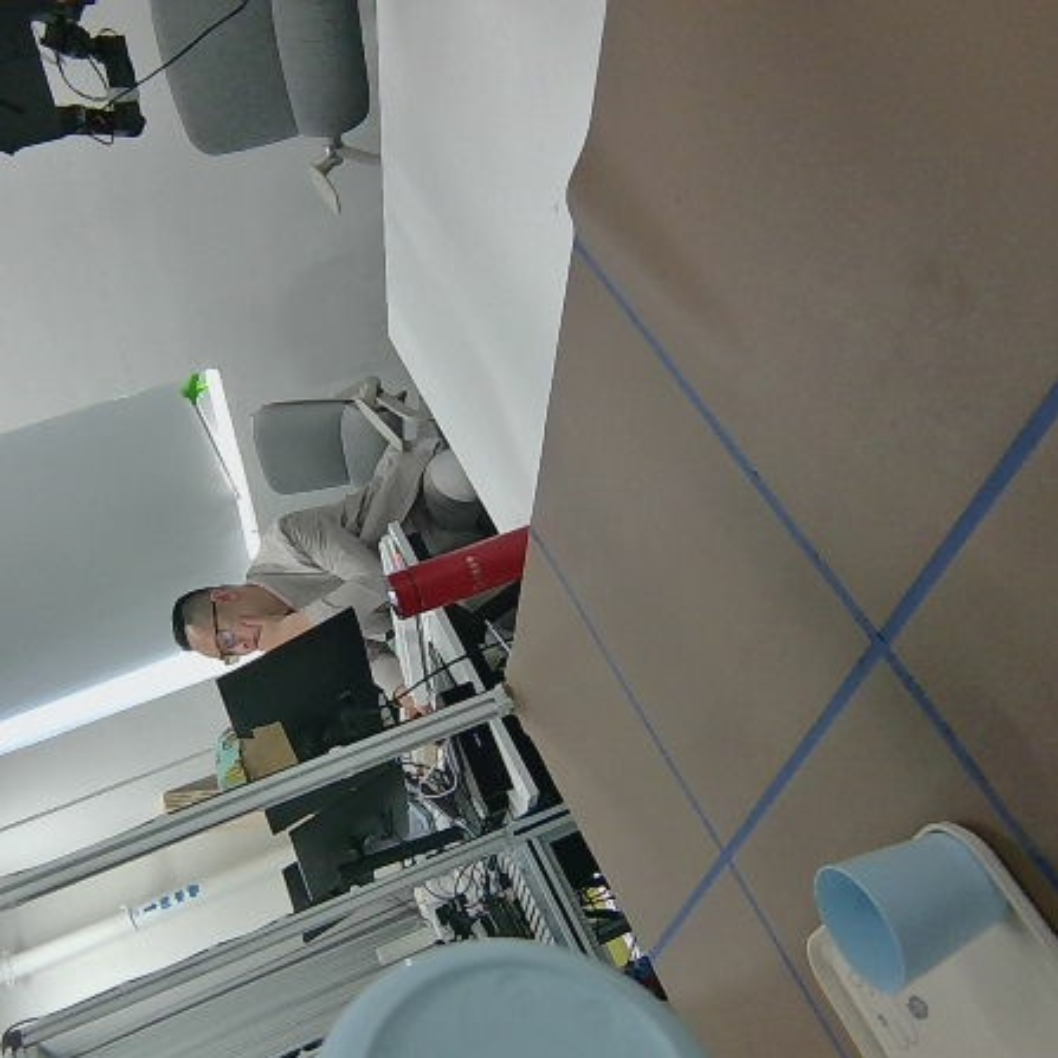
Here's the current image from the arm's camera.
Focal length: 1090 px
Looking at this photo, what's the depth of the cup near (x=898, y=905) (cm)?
61.3 centimetres
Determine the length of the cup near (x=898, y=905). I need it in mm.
101 millimetres
